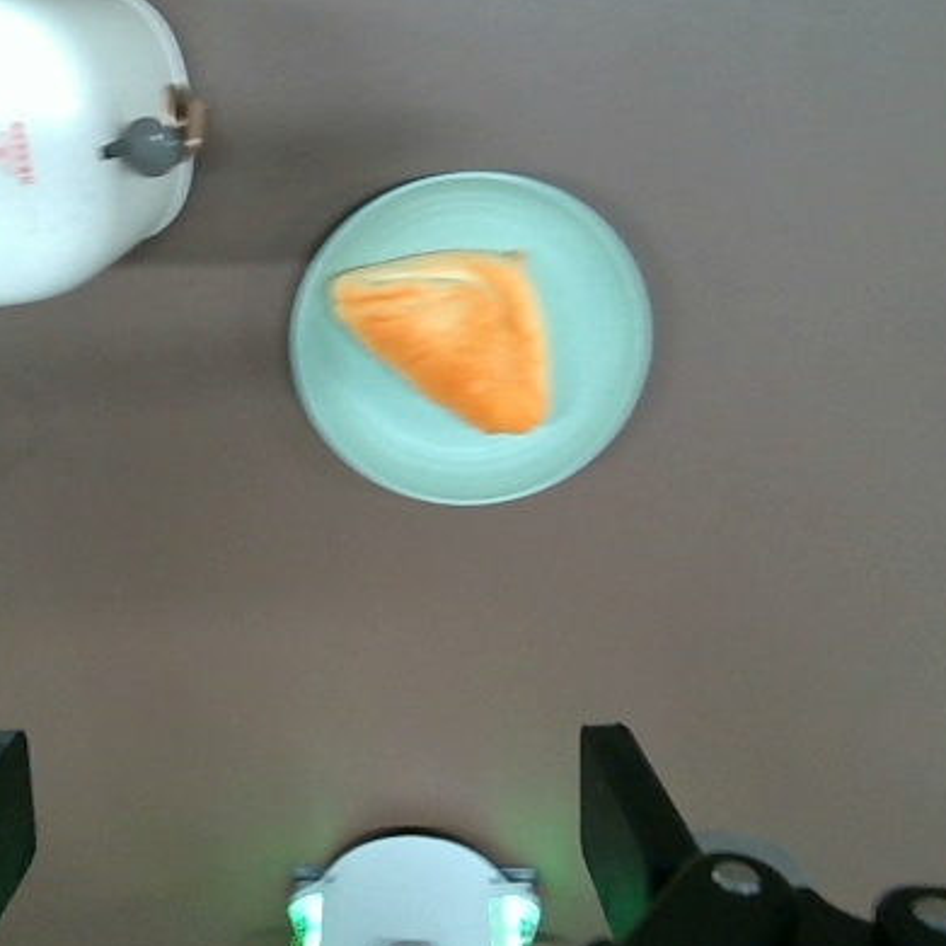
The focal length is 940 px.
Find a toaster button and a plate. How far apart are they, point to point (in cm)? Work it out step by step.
Toaster button: at (148, 143), depth ≈ 38.0 cm
Plate: at (606, 279), depth ≈ 52.3 cm
Gap across the image ≈ 22.5 cm
Depth gap = 52.3 − 38.0 = 14.3 cm
Straight-line distance = √(gap across the image² + depth gap²) = √(22.5² + 14.3²) = 26.7 cm
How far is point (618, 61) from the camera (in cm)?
48.8
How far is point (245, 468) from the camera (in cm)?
59.1
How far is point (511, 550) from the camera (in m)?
0.60
